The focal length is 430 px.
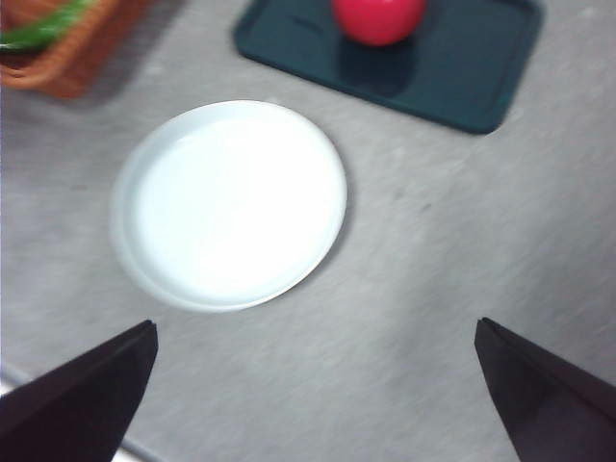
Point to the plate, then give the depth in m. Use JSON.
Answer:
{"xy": [229, 202], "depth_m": 0.362}

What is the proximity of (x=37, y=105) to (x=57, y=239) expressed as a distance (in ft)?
0.49

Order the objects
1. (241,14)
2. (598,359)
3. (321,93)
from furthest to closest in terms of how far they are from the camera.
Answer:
(241,14)
(321,93)
(598,359)

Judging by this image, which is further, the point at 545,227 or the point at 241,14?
the point at 241,14

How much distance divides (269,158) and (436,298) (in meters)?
0.18

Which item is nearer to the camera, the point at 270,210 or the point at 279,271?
the point at 279,271

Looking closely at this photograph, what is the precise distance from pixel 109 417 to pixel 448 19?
43.2 centimetres

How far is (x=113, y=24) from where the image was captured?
0.41 m

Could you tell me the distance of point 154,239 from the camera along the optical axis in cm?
35.4

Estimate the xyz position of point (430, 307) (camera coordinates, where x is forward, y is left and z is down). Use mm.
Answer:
(319, -84, 57)

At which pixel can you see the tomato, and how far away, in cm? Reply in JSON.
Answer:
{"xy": [377, 17], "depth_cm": 35.8}

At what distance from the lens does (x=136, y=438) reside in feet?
1.00

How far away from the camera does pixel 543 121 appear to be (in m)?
0.37

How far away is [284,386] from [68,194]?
0.829 feet

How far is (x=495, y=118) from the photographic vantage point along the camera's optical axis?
0.36 metres

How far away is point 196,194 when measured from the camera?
1.204ft

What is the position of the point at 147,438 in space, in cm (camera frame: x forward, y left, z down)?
(30.3, 11.7, 14.5)

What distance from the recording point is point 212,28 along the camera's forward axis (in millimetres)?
440

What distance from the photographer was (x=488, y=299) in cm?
31.7
